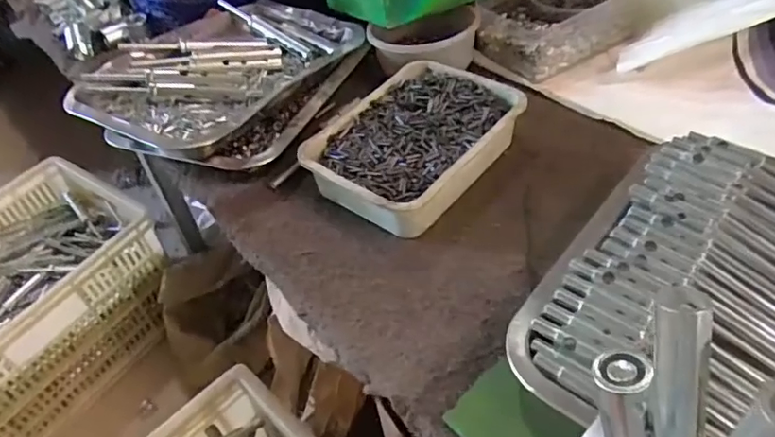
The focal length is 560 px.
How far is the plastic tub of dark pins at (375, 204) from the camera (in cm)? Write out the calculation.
Endpoints: (343, 207), (477, 74)
Actual span ≈ 16.1 cm
Span in pixels = √((477 − 343)² + (207 − 74)²) = 189 px
Distance from the camera = focal length × actual span ÷ span in pixels = 560 × 16.1 ÷ 189 = 47.7 cm
